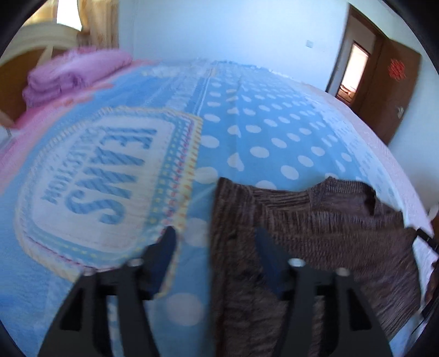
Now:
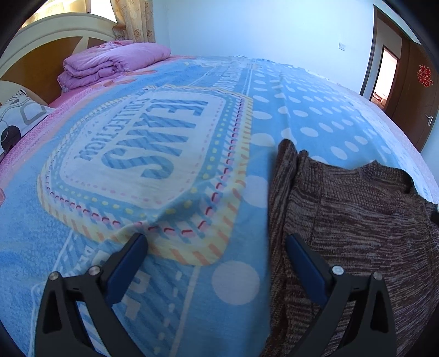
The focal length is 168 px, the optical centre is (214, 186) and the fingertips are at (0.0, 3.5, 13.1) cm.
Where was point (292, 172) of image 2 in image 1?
[230, 208]
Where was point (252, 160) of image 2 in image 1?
[193, 201]
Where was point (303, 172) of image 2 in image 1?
[243, 207]
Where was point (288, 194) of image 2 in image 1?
[228, 230]
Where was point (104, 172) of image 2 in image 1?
[68, 217]
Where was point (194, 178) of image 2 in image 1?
[142, 223]
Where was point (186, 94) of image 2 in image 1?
[138, 120]
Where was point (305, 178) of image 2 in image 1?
[247, 211]
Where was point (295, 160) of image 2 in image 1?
[235, 194]
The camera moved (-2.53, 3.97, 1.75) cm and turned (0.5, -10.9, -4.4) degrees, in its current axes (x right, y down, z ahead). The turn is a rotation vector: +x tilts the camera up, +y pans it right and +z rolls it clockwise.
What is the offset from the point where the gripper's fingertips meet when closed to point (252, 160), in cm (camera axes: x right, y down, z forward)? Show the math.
In image 1: (193, 201)
Lens distortion: small
Corrected for the turn = (193, 201) rotated by (-0.5, 10.9, 4.4) degrees = (224, 202)
Disparity in y = 202 - 160 = 42 px
Pixels from centre = 202 - 186 = 16 px
Depth = (focal length * move down - pixels from centre * move ahead) / disparity = (168 * 3.97 - 16 * 1.75) / 42 = (666.96 - 28) / 42 = 638.96 / 42 = 15.2 cm
Right of the camera: about 3.5 cm
Down from the camera: about -2.5 cm
From the fingertips = (right, down, depth) - fingertips = (3.5, -2.5, 15.2) - (0.0, 3.5, 13.1) = (3.5, -6.0, 2.1) cm
Between the fingers? no
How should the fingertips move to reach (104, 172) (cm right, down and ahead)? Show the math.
In image 1: (68, 217)
Lens distortion: too large to triangulate
Depth by eye: about 14.8 cm
Right of the camera: about -11.5 cm
Down from the camera: about -1.5 cm
From the fingertips = (right, down, depth) - fingertips = (-11.5, -1.5, 14.8) - (0.0, 3.5, 13.1) = (-11.5, -5.0, 1.7) cm
Between the fingers? no
